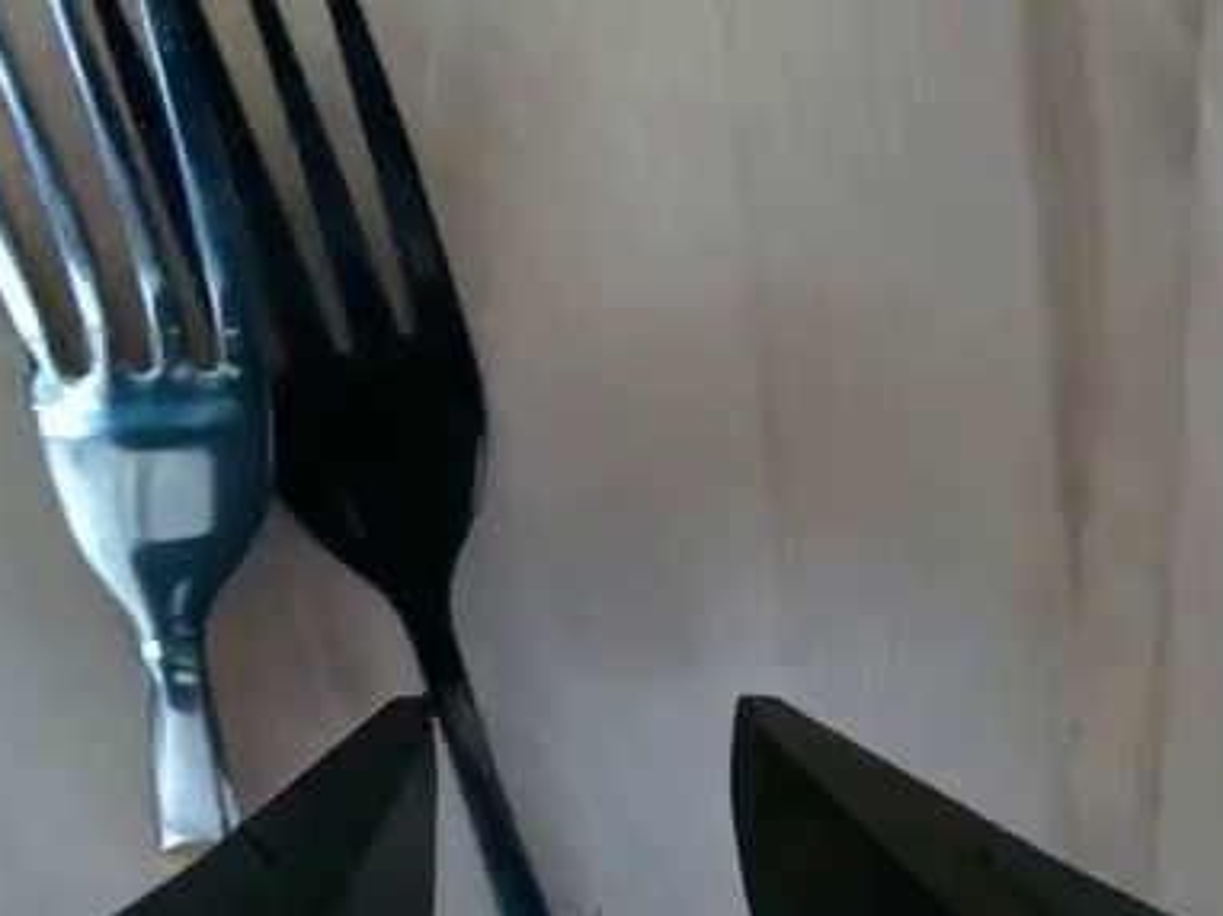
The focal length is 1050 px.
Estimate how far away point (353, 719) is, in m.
0.117
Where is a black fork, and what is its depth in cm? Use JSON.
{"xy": [382, 398], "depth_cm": 10.6}
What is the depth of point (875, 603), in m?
0.116
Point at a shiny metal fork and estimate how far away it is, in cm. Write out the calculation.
Position in the image: (155, 430)
Edge pixels: (40, 424), (256, 352)
Span in the image = sqrt((256 - 40)**2 + (424 - 352)**2) = 228 px
True span ~ 2.2 cm
Depth = focal length * true span / span in the image = 1050 * 2.2 / 228 = 10.1 cm
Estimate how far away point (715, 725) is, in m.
0.120
